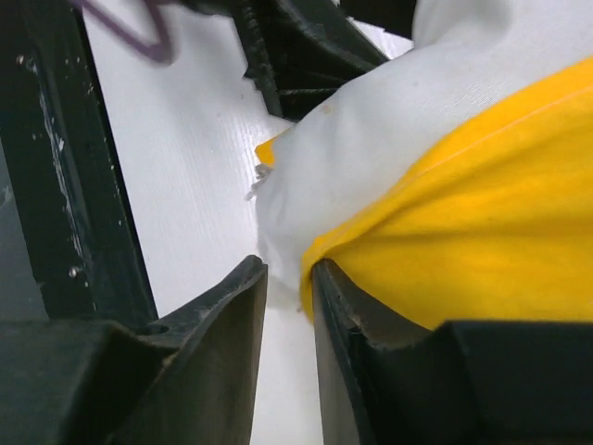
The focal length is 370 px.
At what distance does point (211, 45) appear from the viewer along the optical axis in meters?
0.341

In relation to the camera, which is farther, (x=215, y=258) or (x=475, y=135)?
(x=215, y=258)

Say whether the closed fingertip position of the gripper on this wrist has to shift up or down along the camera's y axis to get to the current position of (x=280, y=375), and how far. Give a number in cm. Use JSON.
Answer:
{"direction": "down", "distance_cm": 12.2}

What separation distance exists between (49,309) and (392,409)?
44.5 cm

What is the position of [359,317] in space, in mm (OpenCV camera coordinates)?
(15, 22, 83)

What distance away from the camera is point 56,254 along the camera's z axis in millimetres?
386

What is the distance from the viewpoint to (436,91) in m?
0.117

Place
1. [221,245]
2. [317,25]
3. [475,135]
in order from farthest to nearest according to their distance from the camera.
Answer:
[221,245]
[317,25]
[475,135]

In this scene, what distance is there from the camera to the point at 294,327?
0.322m

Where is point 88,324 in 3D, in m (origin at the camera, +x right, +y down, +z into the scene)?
(-0.019, 0.010, 0.034)

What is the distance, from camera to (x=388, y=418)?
0.051 meters

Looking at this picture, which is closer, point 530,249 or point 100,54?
point 530,249

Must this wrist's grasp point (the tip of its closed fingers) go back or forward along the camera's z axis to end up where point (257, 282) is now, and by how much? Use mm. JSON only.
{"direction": "back", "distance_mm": 29}

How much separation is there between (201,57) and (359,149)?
275 mm

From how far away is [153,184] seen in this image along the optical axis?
35.9 centimetres

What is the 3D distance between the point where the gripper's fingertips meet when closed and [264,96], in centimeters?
9.4

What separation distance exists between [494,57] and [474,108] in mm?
17

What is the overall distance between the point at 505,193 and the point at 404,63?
0.054 meters

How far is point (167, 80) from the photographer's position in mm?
354

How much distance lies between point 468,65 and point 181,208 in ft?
0.954

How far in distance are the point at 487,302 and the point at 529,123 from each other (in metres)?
0.058

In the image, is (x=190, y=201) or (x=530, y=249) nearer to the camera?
(x=530, y=249)

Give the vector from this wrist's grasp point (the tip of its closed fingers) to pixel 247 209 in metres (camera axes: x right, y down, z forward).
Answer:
(-0.040, -0.028, 0.184)

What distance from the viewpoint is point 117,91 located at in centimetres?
37.0

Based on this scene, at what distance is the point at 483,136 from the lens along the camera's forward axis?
0.106 metres

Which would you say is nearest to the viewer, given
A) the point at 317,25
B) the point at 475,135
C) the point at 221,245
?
the point at 475,135

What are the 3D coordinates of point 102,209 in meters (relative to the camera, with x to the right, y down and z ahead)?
(-0.198, -0.011, 0.373)
